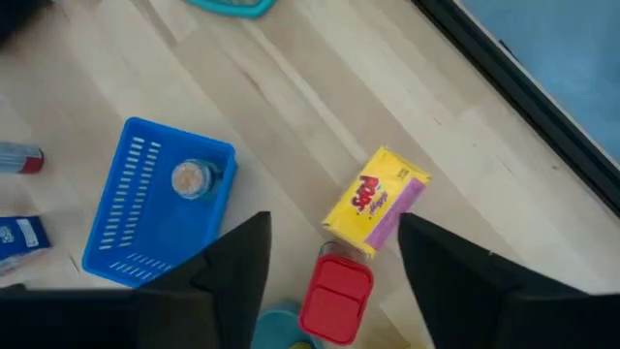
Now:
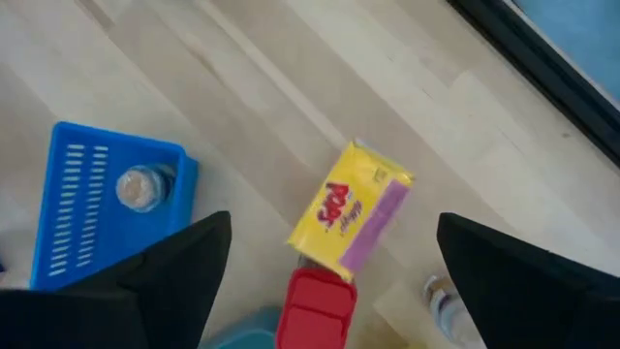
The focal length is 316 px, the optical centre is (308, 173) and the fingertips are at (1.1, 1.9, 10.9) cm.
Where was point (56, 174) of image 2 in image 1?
[121, 160]
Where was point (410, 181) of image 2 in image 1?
[426, 180]
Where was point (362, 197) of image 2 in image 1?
[388, 188]
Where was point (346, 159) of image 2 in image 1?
[377, 158]
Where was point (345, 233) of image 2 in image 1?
[373, 216]
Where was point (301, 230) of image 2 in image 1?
[336, 212]
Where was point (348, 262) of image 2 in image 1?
[373, 242]
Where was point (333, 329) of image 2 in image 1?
[351, 309]
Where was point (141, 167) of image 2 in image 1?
[195, 160]
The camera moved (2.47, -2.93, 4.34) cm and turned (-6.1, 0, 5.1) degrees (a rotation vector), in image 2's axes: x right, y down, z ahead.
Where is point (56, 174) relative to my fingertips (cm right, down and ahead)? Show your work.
Same point in image 1: (121, 160)
Lens distortion: small
Without the rotation = (121, 160) rotated by (6.1, 0, -5.1) degrees = (118, 143)
Shift in x = 118 - 56 = 62 px
Pixels from centre = 118 - 308 = -190 px
Depth = (focal length · move right - pixels from centre · move ahead) / shift = (316 · 2.47 - (-190) · 4.34) / 62 = (780.52 - (-824.6)) / 62 = 1605.12 / 62 = 25.9 cm
Right of the camera ≈ -20.9 cm
Down from the camera ≈ 0.1 cm
Offset = (right, down, depth) - fingertips = (-20.9, 0.1, 25.9) - (1.1, 1.9, 10.9) = (-22.0, -1.8, 15.0) cm
Between the fingers? no
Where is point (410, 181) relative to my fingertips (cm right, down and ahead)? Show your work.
Same point in image 1: (426, 180)
Lens distortion: small
Without the rotation = (426, 180) rotated by (6.1, 0, -5.1) degrees = (425, 136)
Shift in y = 136 - 181 = -45 px
Pixels from centre = 136 - 173 = -37 px
Depth = (focal length · move down - pixels from centre · move ahead) / shift = (316 · (-2.93) - (-37) · 4.34) / (-45) = (-925.88 - (-160.58)) / (-45) = -765.3 / (-45) = 17.0 cm
Right of the camera = (x - centre x) · depth / focal length = (410 - 308) · 17.0 / 316 = 5.5 cm
Down from the camera = (y - centre y) · depth / focal length = (181 - 173) · 17.0 / 316 = 0.4 cm
Offset = (right, down, depth) - fingertips = (5.5, 0.4, 17.0) - (1.1, 1.9, 10.9) = (4.4, -1.5, 6.1) cm
Between the fingers? no
